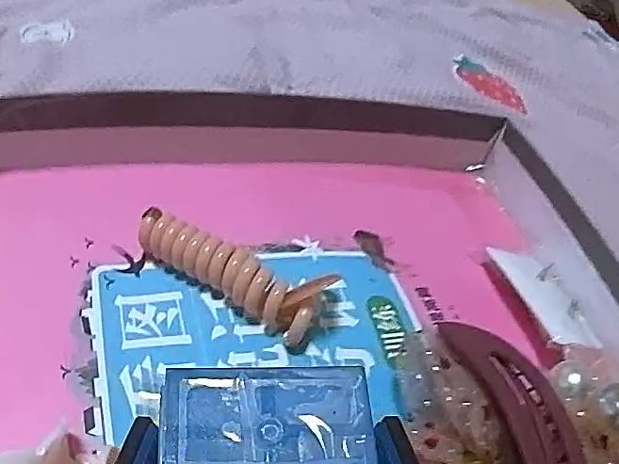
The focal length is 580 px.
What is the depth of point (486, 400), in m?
0.179
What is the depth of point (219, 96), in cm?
24.8
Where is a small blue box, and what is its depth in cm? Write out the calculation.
Pixel: (255, 449)
Edge pixels: (160, 448), (374, 447)
Span in the image = √((374 - 160)² + (448 - 447)²) = 214 px
Physical span ≈ 4.1 cm
Distance from the camera = focal length · physical span / span in the image = 580 · 4.1 / 214 = 11.1 cm
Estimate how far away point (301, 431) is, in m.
0.107
